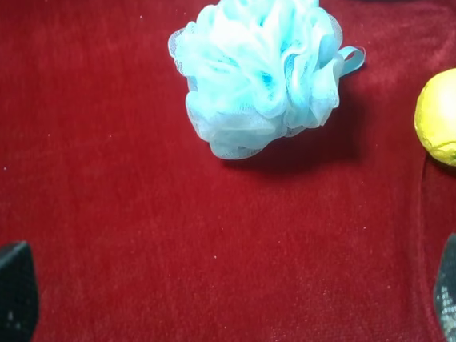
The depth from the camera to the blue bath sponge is 33.5 centimetres.
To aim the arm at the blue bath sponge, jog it 2.6 centimetres to the right and 0.0 centimetres up.
